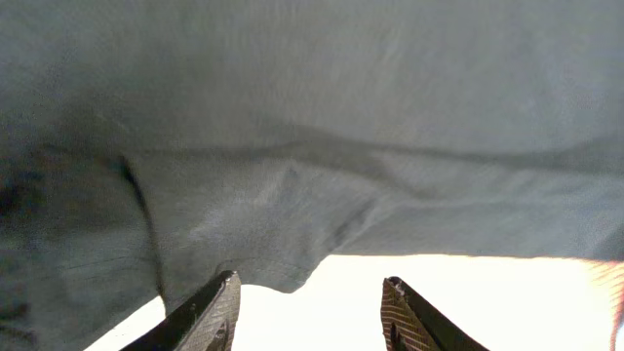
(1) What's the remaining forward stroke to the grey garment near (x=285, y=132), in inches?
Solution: 3.8
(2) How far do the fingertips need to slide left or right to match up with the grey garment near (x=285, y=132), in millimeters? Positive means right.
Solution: -15
